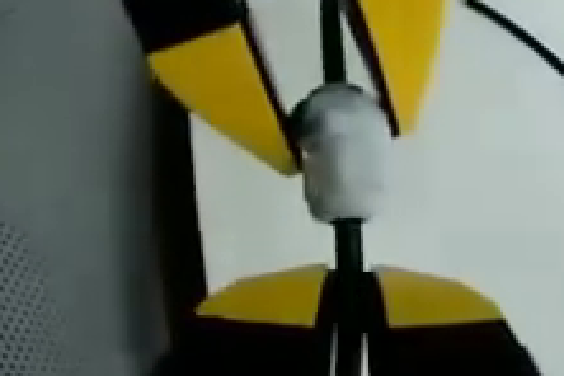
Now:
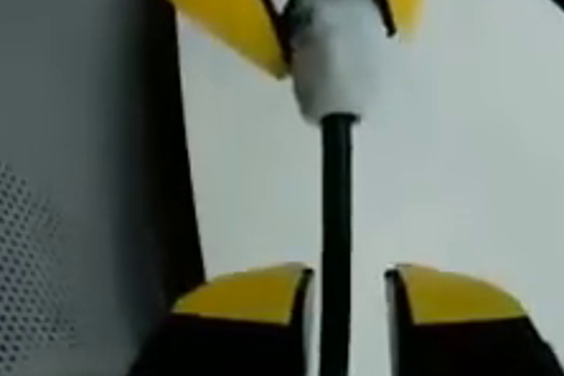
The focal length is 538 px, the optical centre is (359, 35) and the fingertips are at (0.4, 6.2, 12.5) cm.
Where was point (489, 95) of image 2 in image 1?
[490, 161]
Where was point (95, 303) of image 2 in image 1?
[99, 344]
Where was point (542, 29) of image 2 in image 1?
[542, 95]
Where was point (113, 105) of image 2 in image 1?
[122, 160]
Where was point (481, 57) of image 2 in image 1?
[483, 124]
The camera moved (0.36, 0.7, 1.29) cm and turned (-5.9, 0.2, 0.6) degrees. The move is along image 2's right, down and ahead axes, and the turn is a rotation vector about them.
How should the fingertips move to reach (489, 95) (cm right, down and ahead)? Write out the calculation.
In image 1: (490, 161)
Lens distortion: small
With the camera's turn undone = (490, 161) rotated by (5.9, -0.2, -0.6) degrees = (487, 102)
Parallax in y = 102 − 95 = 7 px, too small to triangulate
Depth by eye ≈ 28.7 cm
Right of the camera ≈ 7.1 cm
Down from the camera ≈ 3.3 cm
Offset = (right, down, depth) − fingertips = (7.1, 3.3, 28.7) − (0.4, 6.2, 12.5) = (6.7, -2.9, 16.2) cm
Between the fingers? no
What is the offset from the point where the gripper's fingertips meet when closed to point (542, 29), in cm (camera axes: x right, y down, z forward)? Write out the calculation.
In image 1: (542, 95)
Lens distortion: small
With the camera's turn undone = (542, 95) rotated by (5.9, -0.2, -0.6) degrees = (539, 37)
Parallax in y = 37 − 29 = 8 px, too small to triangulate
Depth by eye ≈ 32.7 cm
Right of the camera ≈ 11.6 cm
Down from the camera ≈ -0.4 cm
Offset = (right, down, depth) − fingertips = (11.6, -0.4, 32.7) − (0.4, 6.2, 12.5) = (11.2, -6.6, 20.2) cm
Between the fingers? no
